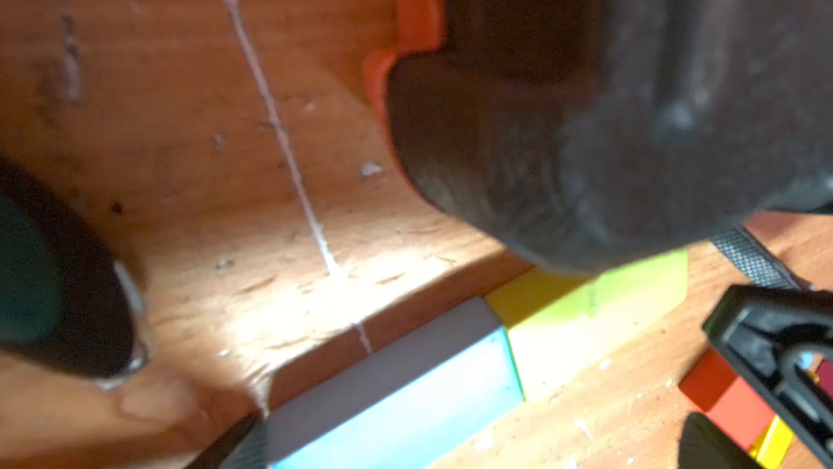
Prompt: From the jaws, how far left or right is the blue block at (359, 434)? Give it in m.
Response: 0.025 m to the left

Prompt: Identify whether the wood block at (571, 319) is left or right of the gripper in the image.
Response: Right

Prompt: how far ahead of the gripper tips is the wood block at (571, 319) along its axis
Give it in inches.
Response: Approx. 0.8 in

